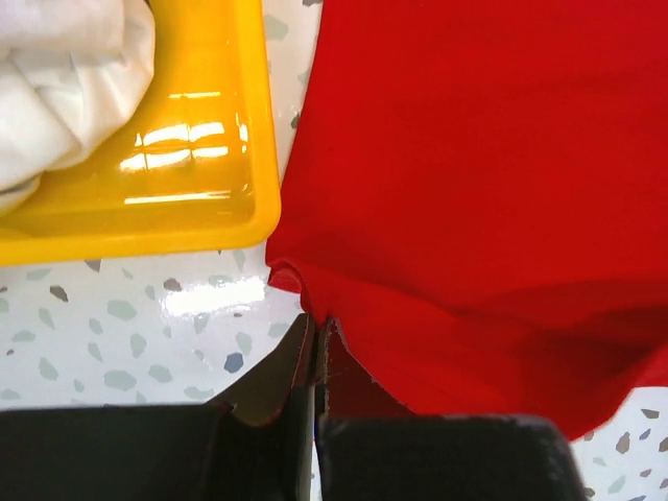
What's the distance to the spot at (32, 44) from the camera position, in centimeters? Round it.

~15 cm

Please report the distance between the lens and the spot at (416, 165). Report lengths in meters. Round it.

~0.24 m

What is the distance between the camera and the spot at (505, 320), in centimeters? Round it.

~27 cm

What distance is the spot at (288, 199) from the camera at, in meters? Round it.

~0.24 m

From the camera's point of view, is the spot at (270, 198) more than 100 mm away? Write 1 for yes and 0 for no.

1

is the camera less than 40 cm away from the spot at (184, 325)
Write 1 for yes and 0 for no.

1

